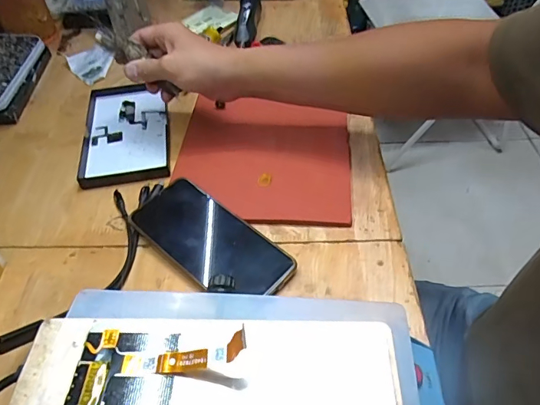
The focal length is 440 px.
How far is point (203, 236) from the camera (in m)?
0.419
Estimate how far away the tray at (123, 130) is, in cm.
54.8
